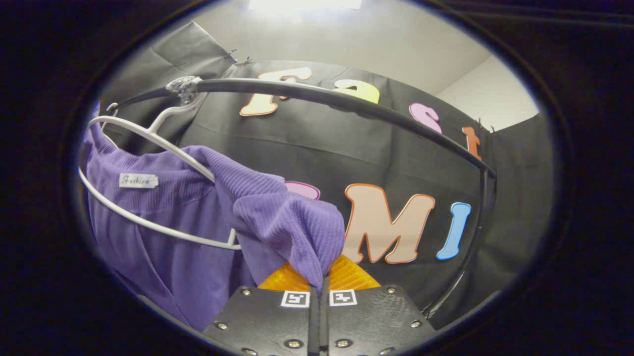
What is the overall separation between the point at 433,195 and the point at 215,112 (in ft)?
3.126

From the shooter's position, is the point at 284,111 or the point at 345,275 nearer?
the point at 345,275

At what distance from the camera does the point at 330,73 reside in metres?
0.611

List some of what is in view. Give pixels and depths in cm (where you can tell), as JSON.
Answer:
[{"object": "purple garment", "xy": [277, 222], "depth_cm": 10.5}, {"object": "white label", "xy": [138, 181]}, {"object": "tilted white hanger", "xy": [168, 146]}]

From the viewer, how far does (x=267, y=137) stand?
0.503 metres

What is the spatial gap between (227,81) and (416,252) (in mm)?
681

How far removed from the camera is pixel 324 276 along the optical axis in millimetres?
89

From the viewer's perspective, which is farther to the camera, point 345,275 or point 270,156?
point 270,156

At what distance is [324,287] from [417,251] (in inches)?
21.71

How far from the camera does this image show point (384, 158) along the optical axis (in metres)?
0.495

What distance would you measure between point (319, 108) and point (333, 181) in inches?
12.82

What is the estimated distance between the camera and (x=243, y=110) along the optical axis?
523 millimetres

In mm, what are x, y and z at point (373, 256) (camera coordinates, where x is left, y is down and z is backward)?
(-176, 272, -431)

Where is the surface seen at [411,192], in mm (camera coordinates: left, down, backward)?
(-319, 40, -474)

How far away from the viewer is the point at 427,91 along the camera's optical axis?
26.07 inches

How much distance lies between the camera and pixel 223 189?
13.3 centimetres

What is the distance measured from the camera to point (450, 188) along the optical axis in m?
0.491

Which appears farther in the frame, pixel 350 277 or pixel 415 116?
pixel 415 116
